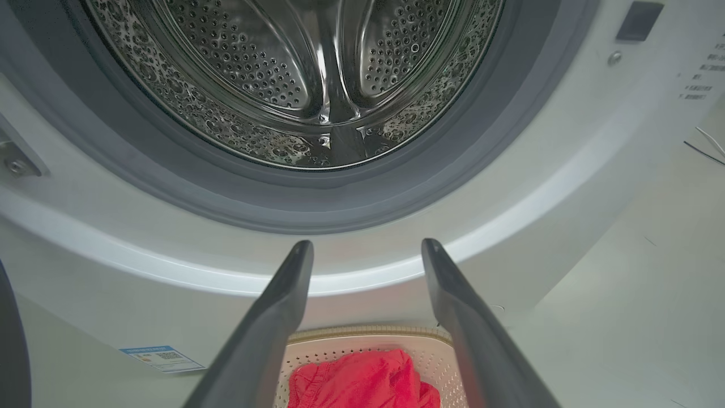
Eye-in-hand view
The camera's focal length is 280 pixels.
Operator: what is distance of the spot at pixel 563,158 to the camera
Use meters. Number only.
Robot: 0.218
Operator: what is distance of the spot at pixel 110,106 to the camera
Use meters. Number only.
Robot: 0.171
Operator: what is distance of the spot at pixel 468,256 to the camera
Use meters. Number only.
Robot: 0.297
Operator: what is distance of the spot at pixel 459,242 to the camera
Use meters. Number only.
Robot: 0.278
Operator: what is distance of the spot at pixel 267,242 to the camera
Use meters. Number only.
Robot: 0.255
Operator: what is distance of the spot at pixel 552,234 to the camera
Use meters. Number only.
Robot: 0.290
